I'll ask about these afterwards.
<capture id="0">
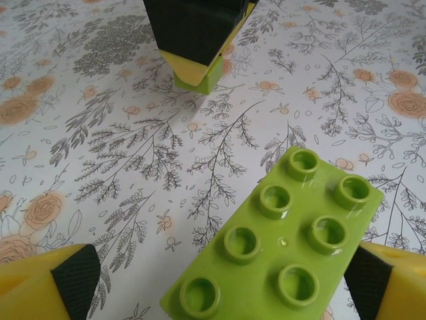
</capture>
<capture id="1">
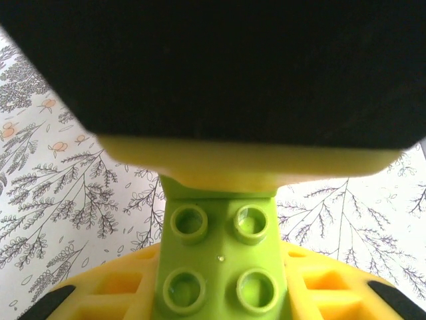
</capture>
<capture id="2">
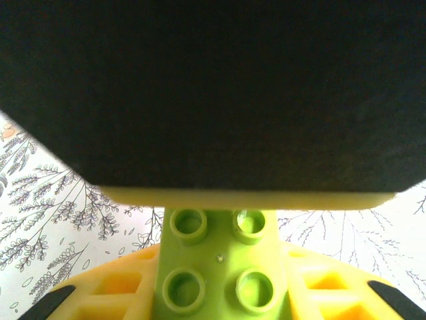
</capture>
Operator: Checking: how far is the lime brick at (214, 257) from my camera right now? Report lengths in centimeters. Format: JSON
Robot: {"answer_cm": 6.3}
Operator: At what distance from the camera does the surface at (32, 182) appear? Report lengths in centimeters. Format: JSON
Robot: {"answer_cm": 21.0}
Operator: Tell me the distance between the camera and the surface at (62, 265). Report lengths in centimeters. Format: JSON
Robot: {"answer_cm": 17.0}
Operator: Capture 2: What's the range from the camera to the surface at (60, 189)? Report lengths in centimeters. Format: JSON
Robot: {"answer_cm": 20.5}
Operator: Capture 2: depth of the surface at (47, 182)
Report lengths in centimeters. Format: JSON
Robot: {"answer_cm": 21.0}
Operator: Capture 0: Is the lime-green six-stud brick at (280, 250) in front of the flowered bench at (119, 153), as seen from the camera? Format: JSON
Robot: {"answer": true}
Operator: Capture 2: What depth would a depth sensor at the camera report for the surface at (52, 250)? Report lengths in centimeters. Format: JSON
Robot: {"answer_cm": 17.6}
